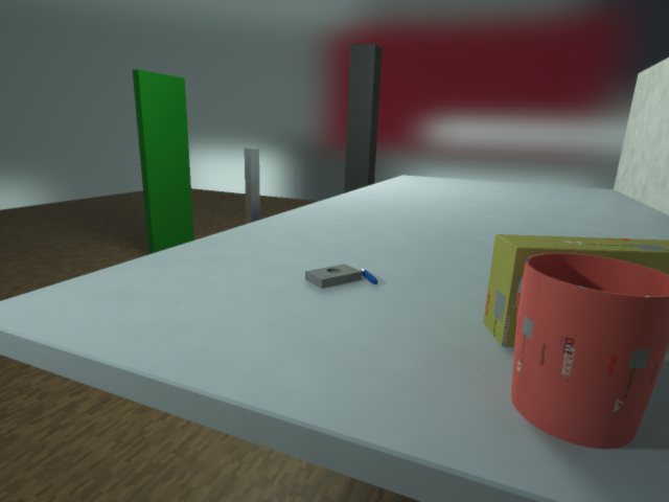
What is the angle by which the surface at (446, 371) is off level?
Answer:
~0 deg
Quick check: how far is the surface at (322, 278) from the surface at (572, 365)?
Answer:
~0.301 metres
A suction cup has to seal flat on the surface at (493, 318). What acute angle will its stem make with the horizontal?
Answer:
~0 deg
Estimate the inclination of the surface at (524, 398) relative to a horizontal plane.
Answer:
~85 deg
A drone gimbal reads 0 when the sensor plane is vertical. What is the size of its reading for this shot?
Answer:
~16 deg
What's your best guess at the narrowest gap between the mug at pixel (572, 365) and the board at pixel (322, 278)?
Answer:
~0.217 metres
